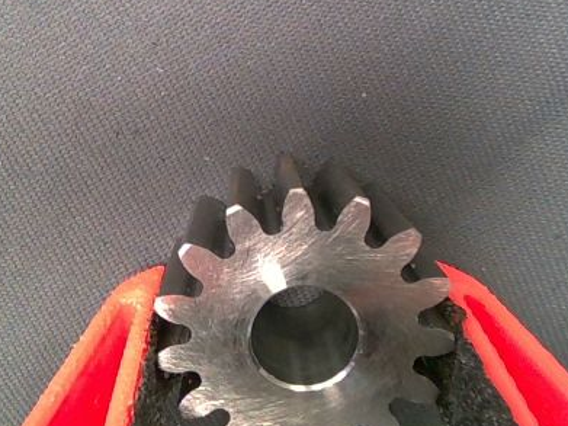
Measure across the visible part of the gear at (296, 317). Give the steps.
Physical span ≈ 3.7 cm
Opposite edges: (194, 223), (389, 403)
Apparent span = √((389 − 194)² + (403 − 223)²) = 265 px
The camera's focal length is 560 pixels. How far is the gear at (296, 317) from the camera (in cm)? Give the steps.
Distance from the camera = focal length × physical span / apparent span = 560 × 3.7 / 265 = 7.8 cm
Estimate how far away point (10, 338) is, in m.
0.100
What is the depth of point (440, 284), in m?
0.076
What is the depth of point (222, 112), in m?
0.093
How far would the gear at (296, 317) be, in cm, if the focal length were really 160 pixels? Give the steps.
Distance from the camera = focal length × physical span / apparent span = 160 × 3.7 / 265 = 2.2 cm
